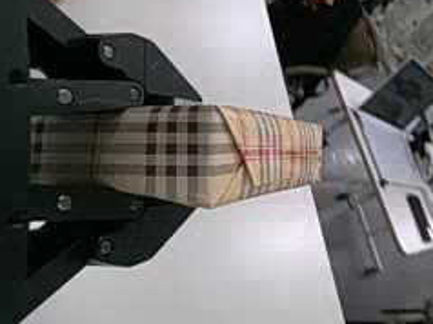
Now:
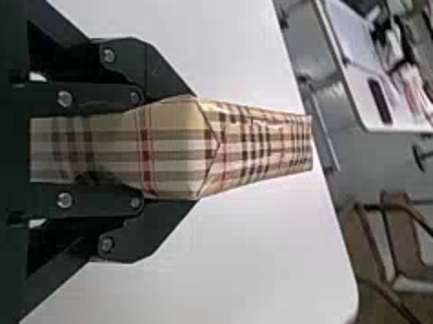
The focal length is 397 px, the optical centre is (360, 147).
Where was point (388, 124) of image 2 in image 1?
[429, 242]
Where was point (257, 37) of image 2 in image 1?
[288, 213]
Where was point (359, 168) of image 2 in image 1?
[403, 263]
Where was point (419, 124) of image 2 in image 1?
out of view
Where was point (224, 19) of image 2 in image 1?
[255, 206]
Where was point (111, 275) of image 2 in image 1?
out of view
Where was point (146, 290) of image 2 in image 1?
out of view
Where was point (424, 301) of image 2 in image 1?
out of view
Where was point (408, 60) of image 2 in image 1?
out of view
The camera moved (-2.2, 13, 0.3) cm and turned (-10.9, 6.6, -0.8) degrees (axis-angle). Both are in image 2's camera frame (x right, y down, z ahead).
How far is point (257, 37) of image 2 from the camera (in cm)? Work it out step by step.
In image 1: (288, 213)
Lens distortion: small
Corrected for the turn = (288, 213) rotated by (10.9, -6.6, 0.8) degrees = (240, 136)
Parallax in y = 136 - 37 = 99 px
Pixels from centre = 136 - 147 = -11 px
Depth = (focal length * move down - pixels from centre * move ahead) / parallax = (397 * 13 - (-11) * 0.3) / 99 = (5161 - (-3.3)) / 99 = 5164.3 / 99 = 52.2 cm
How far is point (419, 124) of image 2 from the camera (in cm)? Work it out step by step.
In image 1: out of view, so can't triangulate
Depth by eye: about 170.2 cm
